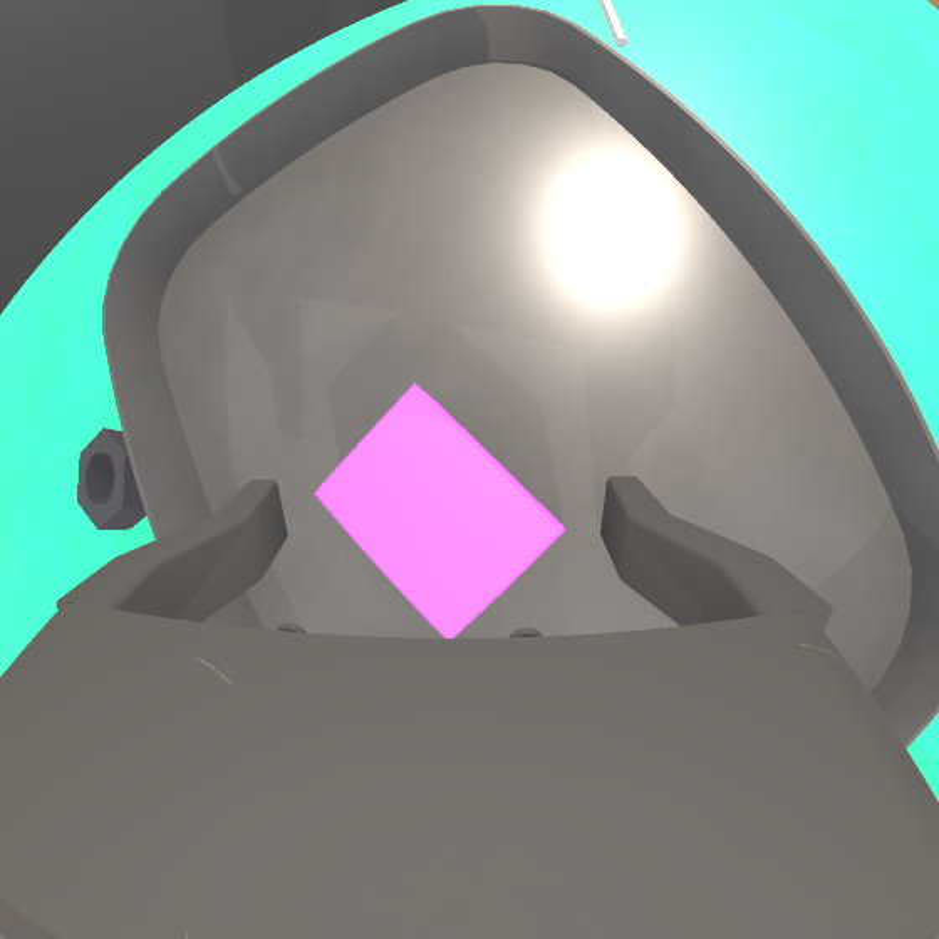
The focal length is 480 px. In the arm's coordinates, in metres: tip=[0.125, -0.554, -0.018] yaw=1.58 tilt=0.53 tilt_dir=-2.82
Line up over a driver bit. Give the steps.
Driver bit: at (614, 22)
Where the gripper would land: (451, 510)
Error right in the image ≈ 0.081 m
Error up in the image ≈ 0.227 m
Image right, in the arm's axes = (cos(yaw), sin(yaw)) = (cos(1.58), sin(1.58)) = (-0.009, 1.000)
Image up, in the arm's axes = (-sin(yaw), cos(yaw)) = (-1.000, -0.009)
Move = error right · image right + error up · image up = 0.081 · (-0.009, 1.000) + 0.227 · (-1.000, -0.009) = (-0.228, 0.079) m
Target = tip + move = (0.125, -0.554) + (-0.228, 0.079) = (-0.103, -0.475) m
Length of the move = √((-0.228)² + 0.079²) = 0.241 m
Lined up before moving (within 0.02 m)? 0.241 ≥ 0.02, so no
